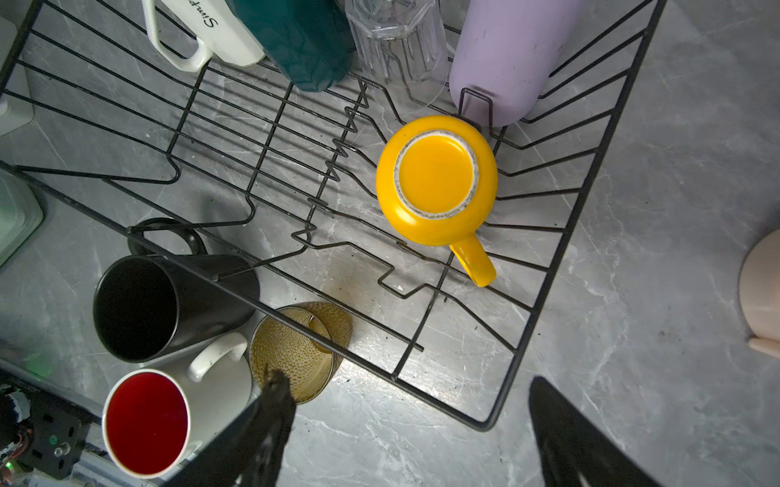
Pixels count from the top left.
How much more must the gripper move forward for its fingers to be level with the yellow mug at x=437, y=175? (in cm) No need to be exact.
Around 10 centimetres to go.
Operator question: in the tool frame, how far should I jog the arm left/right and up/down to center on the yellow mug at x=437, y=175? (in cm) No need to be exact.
Shift 2 centimetres right and 4 centimetres up.
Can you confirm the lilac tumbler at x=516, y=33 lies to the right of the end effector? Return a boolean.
true
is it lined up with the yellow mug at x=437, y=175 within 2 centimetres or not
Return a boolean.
false
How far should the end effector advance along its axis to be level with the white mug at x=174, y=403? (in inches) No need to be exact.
The white mug at x=174, y=403: 5 inches.
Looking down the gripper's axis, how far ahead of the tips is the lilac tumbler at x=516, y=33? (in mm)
Around 138 millimetres to go.
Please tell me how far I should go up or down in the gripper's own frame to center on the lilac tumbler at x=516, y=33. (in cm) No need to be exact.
Go 12 centimetres up.
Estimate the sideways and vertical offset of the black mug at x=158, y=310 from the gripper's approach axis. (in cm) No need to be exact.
It's 24 centimetres left and 9 centimetres down in the gripper's frame.
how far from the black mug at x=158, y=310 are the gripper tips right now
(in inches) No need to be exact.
About 12 inches straight-line.
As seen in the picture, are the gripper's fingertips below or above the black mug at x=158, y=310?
The gripper's fingertips appear below the black mug at x=158, y=310 in the picture.
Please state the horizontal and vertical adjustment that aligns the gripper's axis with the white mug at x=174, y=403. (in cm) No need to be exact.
Aligning the claw with the white mug at x=174, y=403 in the end effector's frame takes 23 centimetres left and 18 centimetres down.
